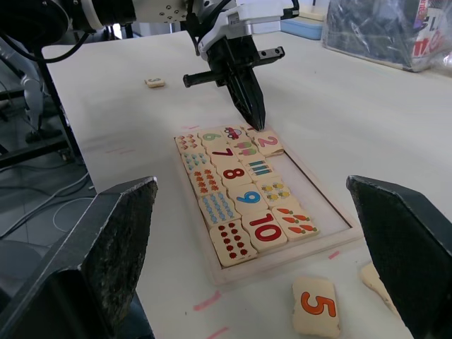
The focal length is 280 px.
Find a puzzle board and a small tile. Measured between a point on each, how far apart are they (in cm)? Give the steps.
Puzzle board: at (291, 219), depth ≈ 22.9 cm
Small tile: at (229, 238), depth ≈ 21.5 cm
Difference in the image plane ≈ 5.3 cm
Depth difference = 22.9 − 21.5 = 1.4 cm
Straight-line distance = √(difference in the image plane² + depth difference²) = √(5.3² + 1.4²) = 5.5 cm
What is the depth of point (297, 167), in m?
0.29
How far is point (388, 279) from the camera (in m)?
0.08
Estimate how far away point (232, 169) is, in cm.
28.0
